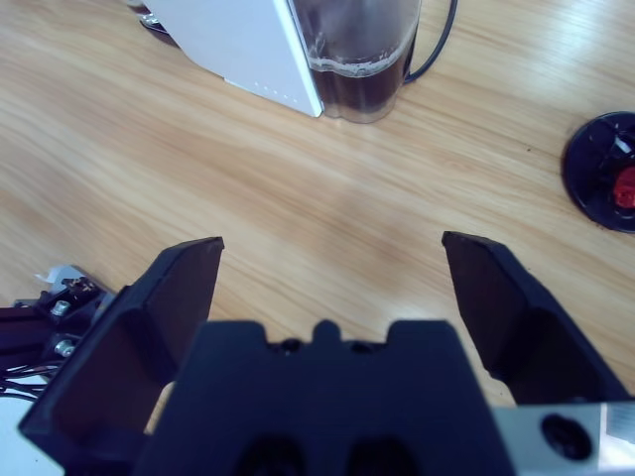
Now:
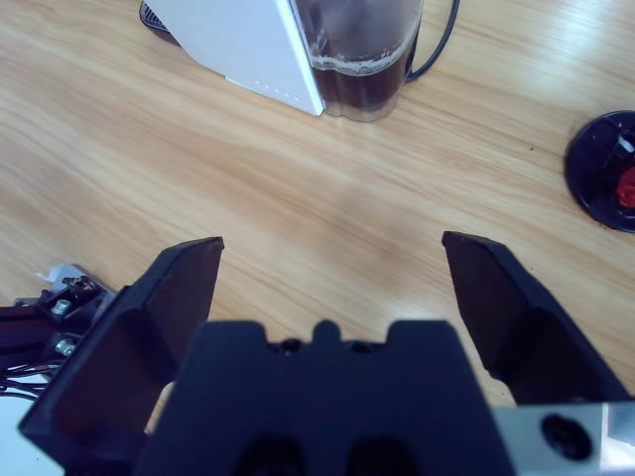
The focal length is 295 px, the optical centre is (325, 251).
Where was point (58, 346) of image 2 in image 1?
[57, 347]
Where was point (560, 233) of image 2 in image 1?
[557, 233]
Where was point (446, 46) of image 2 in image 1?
[444, 47]
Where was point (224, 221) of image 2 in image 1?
[223, 222]
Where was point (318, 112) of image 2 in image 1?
[317, 114]
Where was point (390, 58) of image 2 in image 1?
[388, 59]
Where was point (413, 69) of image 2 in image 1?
[411, 71]
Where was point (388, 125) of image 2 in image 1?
[386, 126]
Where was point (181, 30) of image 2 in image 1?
[180, 33]
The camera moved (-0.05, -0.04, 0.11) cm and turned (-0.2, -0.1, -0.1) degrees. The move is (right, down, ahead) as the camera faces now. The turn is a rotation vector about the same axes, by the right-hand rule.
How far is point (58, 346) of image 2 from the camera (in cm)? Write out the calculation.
Same point in image 1: (57, 347)
Lens distortion: small
With the camera's turn undone = (57, 347) rotated by (0.2, 0.1, 0.1) degrees = (58, 345)
Parallax in y = 345 − 346 = -1 px, too small to triangulate
Depth ≈ 28.2 cm
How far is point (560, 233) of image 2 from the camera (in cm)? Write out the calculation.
Same point in image 1: (557, 233)
Lens distortion: small
With the camera's turn undone = (557, 233) rotated by (0.2, 0.1, 0.1) degrees = (558, 232)
Parallax in x = 558 − 560 = -2 px, too small to triangulate
Depth ≈ 25.7 cm
